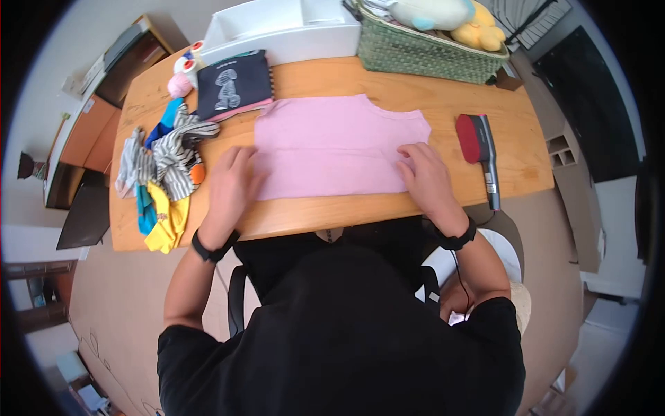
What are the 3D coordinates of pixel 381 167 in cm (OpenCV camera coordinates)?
(11.1, -8.7, 42.2)

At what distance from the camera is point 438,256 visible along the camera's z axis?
0.814m

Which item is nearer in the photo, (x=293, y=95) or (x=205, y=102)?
(x=205, y=102)

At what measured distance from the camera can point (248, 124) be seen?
437 mm

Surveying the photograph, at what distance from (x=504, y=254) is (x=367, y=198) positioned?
95.4 centimetres

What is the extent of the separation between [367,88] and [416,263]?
0.472 meters

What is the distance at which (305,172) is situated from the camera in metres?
0.416

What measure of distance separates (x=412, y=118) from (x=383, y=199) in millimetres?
199

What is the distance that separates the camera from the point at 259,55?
0.358m

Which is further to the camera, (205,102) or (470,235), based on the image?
(205,102)

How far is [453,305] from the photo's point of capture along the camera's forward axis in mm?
697

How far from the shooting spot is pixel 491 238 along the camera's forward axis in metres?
0.830

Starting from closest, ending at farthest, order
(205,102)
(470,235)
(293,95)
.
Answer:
(470,235), (205,102), (293,95)

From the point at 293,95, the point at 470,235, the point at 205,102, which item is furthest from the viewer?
the point at 293,95

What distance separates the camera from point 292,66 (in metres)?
0.435

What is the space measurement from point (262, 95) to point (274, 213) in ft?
0.832

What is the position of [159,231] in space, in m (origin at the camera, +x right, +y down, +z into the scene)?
(-0.395, 0.052, 0.386)

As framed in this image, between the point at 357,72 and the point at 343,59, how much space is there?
2.09 inches

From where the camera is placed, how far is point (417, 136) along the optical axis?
0.427 m

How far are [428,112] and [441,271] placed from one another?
25.04 inches

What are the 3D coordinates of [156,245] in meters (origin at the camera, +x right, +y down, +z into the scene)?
(-0.409, 0.085, 0.383)

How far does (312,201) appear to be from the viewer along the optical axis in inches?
16.70
